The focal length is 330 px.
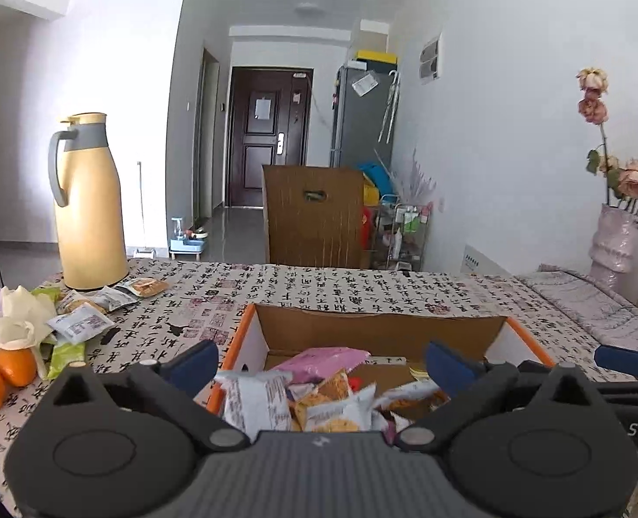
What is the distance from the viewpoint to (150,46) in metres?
2.00

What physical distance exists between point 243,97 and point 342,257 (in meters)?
3.92

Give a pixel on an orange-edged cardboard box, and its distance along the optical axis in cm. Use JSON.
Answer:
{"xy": [382, 328], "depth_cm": 37.0}

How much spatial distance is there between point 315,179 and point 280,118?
3.65 meters

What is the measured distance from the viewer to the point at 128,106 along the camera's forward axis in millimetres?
2152

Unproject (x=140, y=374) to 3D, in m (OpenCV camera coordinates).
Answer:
(-0.052, 0.033, 0.080)

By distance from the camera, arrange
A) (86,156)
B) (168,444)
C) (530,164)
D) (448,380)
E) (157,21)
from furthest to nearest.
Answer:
(157,21) → (530,164) → (86,156) → (448,380) → (168,444)

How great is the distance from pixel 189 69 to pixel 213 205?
1.94 m

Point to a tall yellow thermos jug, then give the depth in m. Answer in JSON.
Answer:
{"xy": [88, 203], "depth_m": 0.442}

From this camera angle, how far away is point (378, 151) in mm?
2933

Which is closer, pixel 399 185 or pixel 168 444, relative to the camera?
pixel 168 444

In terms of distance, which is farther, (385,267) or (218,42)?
(218,42)

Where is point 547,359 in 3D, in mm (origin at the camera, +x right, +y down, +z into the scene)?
(246, 108, 276)

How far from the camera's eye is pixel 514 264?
1.17m

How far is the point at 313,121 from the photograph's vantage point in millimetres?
4374

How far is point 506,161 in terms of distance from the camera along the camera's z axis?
1224 millimetres

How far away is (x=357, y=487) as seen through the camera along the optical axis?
4.5cm

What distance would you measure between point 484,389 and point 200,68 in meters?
3.64

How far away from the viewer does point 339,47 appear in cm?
396.2
